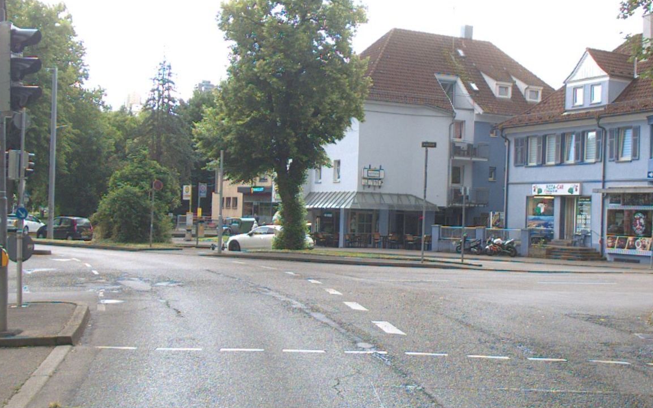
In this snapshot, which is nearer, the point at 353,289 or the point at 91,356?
the point at 91,356

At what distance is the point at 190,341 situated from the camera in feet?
35.8

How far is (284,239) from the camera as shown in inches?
1530

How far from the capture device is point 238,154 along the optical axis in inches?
1488

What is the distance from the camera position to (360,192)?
56.5m

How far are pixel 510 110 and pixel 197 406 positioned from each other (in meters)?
56.2

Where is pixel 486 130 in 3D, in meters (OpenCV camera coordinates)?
(10.68, -4.68, 60.88)

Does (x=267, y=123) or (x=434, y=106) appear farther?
(x=434, y=106)

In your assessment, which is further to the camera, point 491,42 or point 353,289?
point 491,42

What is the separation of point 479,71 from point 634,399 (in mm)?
57413

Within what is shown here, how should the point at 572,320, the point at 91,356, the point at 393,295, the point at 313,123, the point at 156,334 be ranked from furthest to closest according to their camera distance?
the point at 313,123, the point at 393,295, the point at 572,320, the point at 156,334, the point at 91,356

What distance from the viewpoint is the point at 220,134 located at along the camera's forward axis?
130ft

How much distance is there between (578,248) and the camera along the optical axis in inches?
1858

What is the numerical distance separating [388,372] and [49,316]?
217 inches

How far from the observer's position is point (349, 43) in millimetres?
34719

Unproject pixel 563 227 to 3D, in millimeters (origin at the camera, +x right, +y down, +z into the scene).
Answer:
(13202, 1219, 50471)

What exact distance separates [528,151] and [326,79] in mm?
22349

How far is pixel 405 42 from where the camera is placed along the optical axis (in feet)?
207

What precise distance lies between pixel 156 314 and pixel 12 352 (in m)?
4.24

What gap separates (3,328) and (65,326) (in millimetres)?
932

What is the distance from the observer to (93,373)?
858 centimetres

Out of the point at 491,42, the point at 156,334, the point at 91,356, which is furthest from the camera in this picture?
the point at 491,42

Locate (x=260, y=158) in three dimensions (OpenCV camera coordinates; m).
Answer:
(-2.75, -1.80, 38.44)
